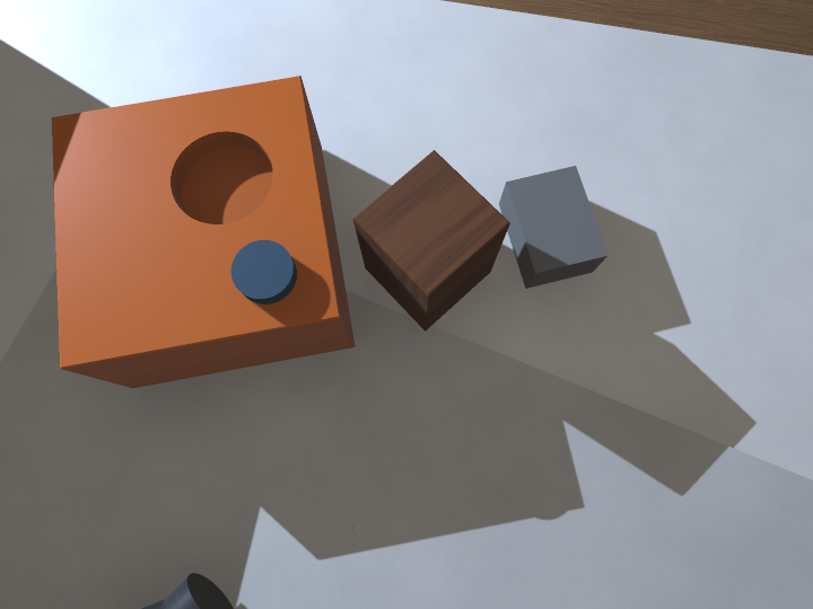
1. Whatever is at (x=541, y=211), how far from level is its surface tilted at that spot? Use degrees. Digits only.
0
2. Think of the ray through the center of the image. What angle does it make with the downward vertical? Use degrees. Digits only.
15
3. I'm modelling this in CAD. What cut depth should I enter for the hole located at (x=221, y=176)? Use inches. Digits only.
0.5
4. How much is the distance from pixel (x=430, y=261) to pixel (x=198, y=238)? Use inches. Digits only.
3.9
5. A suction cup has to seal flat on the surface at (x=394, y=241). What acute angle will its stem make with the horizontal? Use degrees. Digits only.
90
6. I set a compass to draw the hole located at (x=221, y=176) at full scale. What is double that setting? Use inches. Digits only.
1.8
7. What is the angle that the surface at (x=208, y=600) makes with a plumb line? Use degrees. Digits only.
0
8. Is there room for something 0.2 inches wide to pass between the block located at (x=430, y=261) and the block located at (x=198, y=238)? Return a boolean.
True
